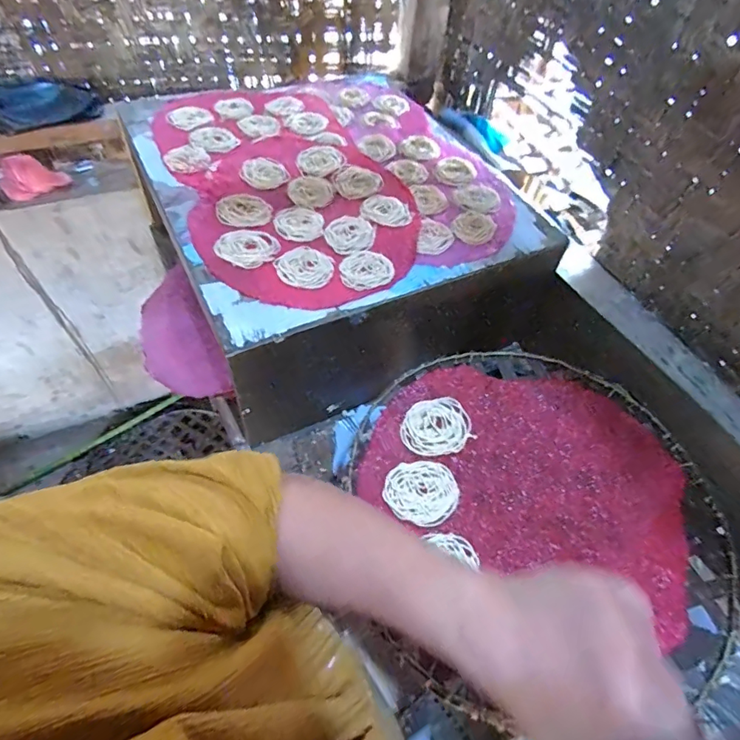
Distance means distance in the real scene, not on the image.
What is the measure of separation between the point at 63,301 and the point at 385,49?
3.325 feet

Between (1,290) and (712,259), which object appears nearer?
(712,259)

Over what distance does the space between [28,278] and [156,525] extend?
3.645 ft

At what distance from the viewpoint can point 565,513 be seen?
47.0cm

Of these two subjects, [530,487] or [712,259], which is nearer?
[530,487]

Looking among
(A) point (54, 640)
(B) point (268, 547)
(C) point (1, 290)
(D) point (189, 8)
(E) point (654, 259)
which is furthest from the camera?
(C) point (1, 290)

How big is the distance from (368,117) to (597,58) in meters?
0.40

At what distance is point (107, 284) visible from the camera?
3.786 ft

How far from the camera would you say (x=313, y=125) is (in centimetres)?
80.2

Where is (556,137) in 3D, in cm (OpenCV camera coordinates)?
(44.0, -54.7, 108.5)

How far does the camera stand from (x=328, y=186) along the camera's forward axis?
0.71 meters

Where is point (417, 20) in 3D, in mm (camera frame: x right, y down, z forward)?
(109, -808, 1067)

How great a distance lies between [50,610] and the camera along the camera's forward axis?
0.18 m

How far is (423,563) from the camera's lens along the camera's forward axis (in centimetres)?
27.7

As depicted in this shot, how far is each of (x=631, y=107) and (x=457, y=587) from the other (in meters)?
0.83

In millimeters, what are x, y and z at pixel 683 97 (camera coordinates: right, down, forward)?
(458, -398, 674)

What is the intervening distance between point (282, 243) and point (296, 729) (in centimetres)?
53.8

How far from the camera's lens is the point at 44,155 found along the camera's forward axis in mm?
1010

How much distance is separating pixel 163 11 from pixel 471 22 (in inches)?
25.70

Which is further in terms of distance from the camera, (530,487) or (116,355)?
(116,355)

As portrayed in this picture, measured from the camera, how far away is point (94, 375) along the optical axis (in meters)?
1.38

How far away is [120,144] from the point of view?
106.4cm

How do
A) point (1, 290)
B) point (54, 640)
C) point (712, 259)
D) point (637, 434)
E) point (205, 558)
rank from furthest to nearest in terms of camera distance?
point (1, 290) > point (712, 259) > point (637, 434) > point (205, 558) > point (54, 640)
